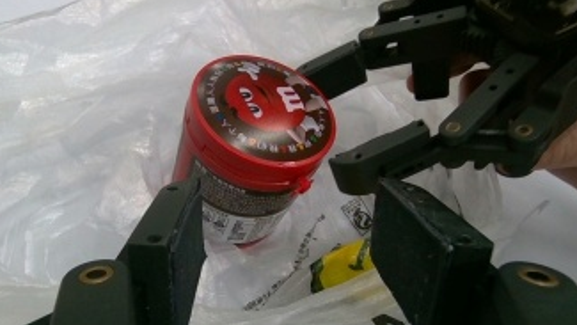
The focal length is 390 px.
**Question:** what length is the can
Measure in inches. Tell me briefly.
**Answer:** close to 3.4 inches

**Question:** For this image, determine the depth of the can. Measure in inches. Tell me briefly.
**Answer:** Maybe 6.0 inches.

**Question:** From this photo, how wide is the can? Measure in inches. Tell me briefly.
**Answer:** Best guess: 2.2 inches.

